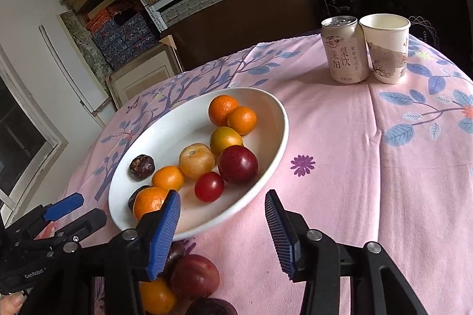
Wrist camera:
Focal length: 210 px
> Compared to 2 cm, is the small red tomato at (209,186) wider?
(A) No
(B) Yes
(B)
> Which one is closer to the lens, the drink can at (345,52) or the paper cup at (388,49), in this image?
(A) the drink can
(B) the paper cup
(B)
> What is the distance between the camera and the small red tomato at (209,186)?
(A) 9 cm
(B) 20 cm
(B)
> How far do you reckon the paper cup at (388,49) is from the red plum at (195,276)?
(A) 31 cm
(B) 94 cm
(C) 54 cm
(A)
